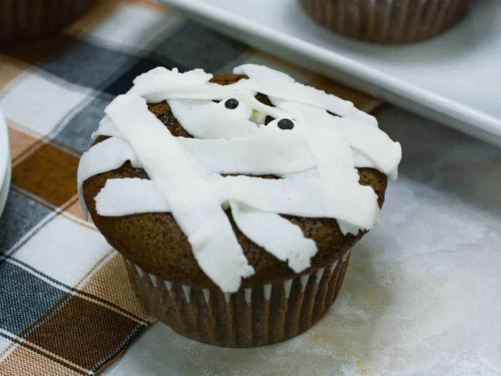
width of the frosting strip at column 183, row 192? 1.0cm.
Is the width of the cupcake at column 235, row 199 above 20cm? No.
I'd like to know the width of the brown cupcake top. 6.5cm.
